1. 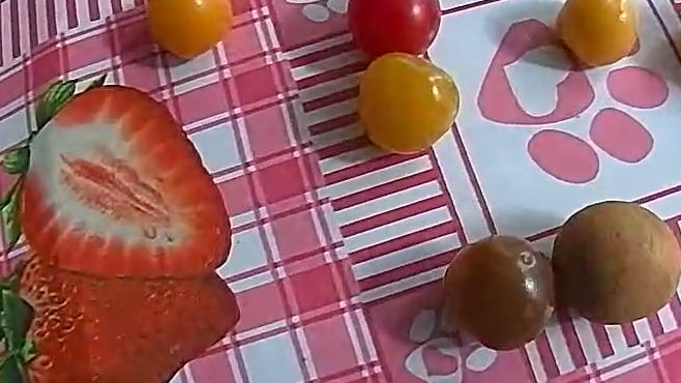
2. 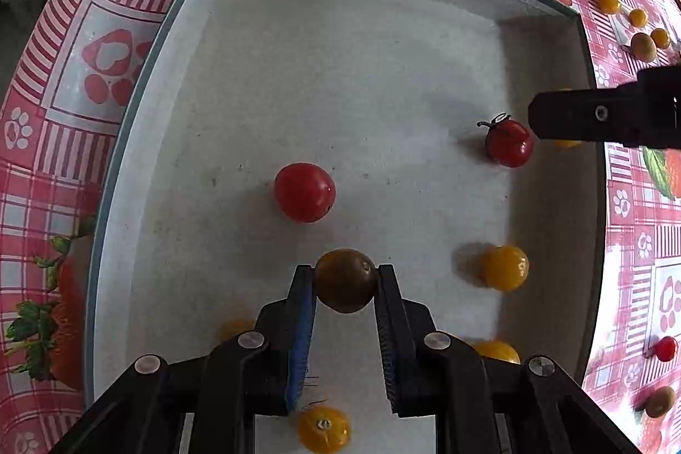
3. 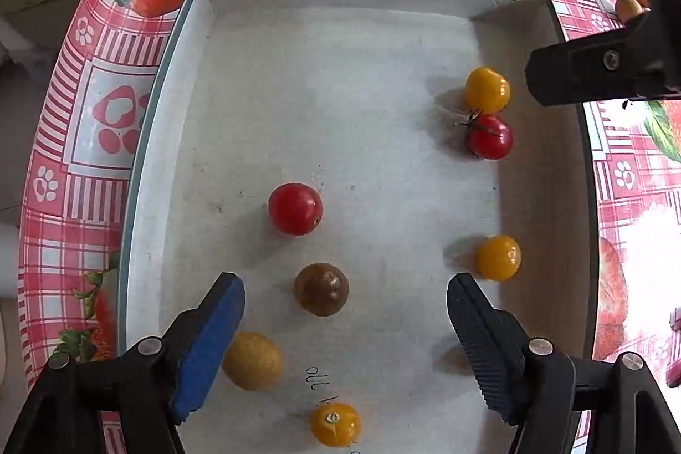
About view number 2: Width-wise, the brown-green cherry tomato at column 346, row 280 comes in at 2 centimetres.
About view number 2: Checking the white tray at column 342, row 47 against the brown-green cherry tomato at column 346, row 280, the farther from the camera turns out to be the white tray.
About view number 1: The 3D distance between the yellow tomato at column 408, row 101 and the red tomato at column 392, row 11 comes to 2 centimetres.
